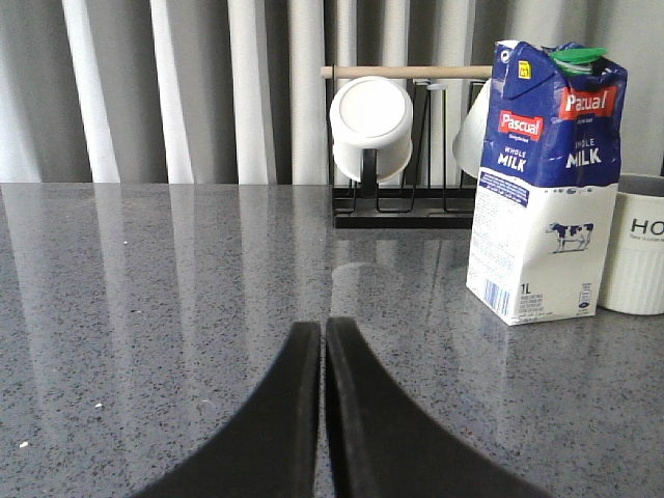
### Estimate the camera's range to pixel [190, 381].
0.319 m

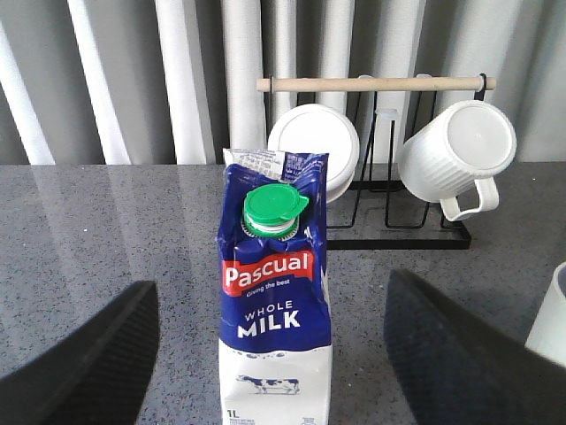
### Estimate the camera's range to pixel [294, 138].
0.392 m

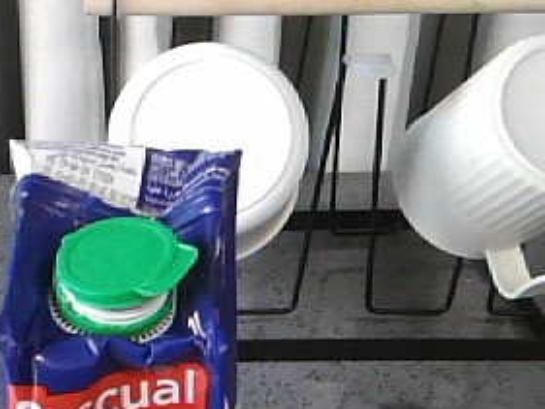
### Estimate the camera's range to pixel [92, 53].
0.587 m

